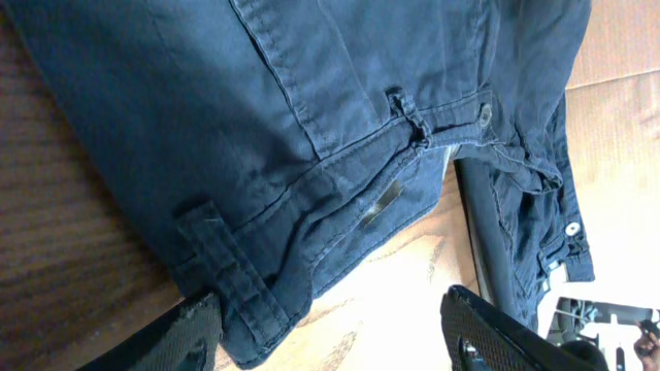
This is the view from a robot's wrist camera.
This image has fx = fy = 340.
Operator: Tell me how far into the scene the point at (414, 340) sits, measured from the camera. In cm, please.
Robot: 21.7
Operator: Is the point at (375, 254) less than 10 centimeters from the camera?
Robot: no
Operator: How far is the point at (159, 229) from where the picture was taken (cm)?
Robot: 9.6
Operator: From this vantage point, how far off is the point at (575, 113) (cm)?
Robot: 60.2
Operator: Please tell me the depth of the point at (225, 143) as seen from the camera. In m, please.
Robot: 0.109
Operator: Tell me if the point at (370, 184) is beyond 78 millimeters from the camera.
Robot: yes
